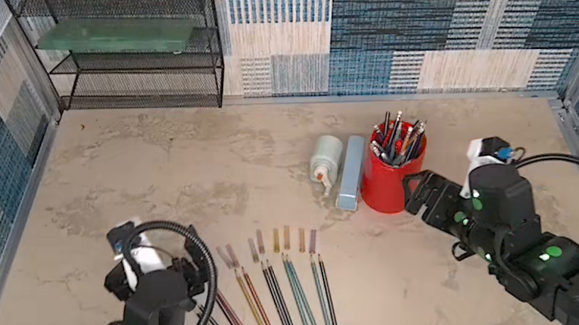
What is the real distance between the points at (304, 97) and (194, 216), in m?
0.40
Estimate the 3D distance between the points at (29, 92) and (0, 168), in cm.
20.9
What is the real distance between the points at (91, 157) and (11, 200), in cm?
17.4
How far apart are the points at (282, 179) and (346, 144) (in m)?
0.15
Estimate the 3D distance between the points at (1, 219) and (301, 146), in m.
0.61
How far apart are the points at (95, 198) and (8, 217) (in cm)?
17.8
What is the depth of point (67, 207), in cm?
105.6
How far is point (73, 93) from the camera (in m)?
1.14
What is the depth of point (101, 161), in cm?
113.9
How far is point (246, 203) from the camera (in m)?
1.06
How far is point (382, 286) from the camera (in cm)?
94.8
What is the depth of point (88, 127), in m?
1.19
